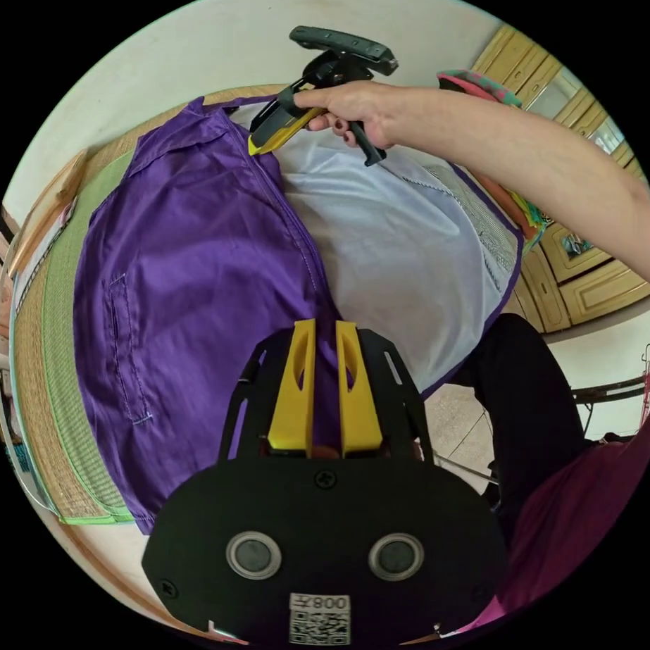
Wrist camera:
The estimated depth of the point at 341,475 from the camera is 4.7 centimetres.
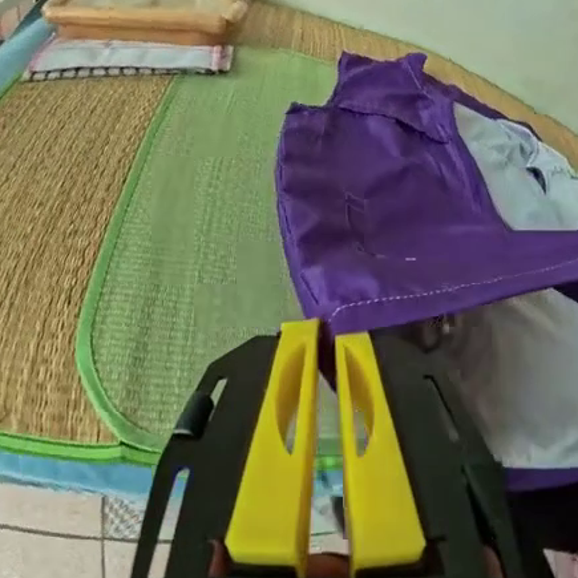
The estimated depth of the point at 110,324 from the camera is 41.9 centimetres.
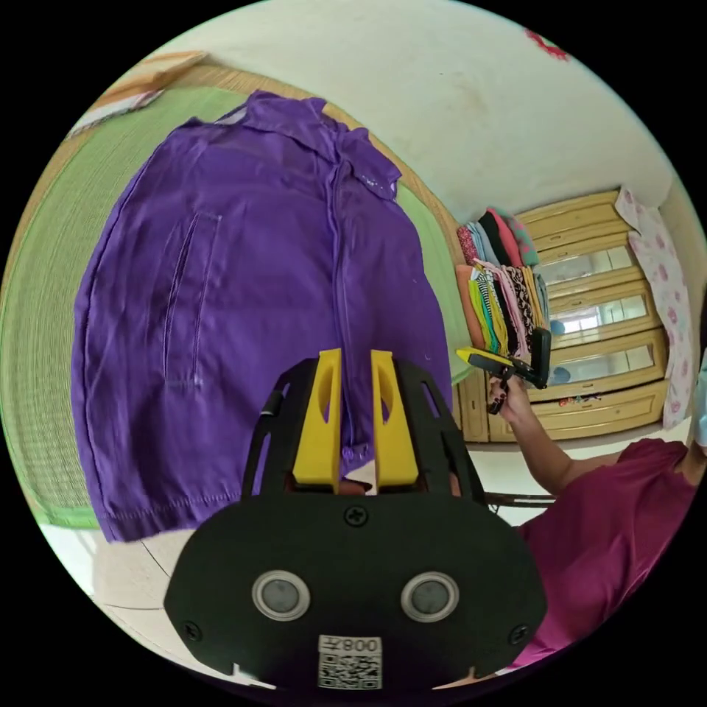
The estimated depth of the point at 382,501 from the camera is 5.0 centimetres.
